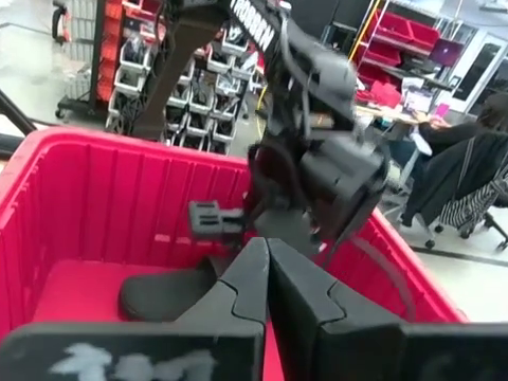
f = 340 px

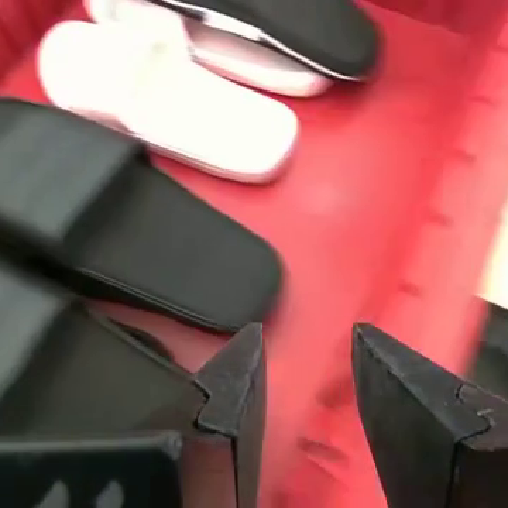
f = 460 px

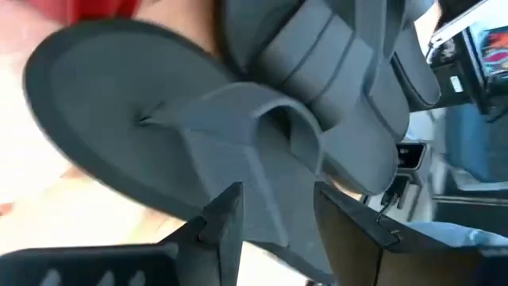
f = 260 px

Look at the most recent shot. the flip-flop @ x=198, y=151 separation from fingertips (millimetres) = 49
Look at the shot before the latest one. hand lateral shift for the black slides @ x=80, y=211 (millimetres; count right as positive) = -117
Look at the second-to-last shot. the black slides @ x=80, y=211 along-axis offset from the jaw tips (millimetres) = 159
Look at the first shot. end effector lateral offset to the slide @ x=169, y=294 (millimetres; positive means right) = -96
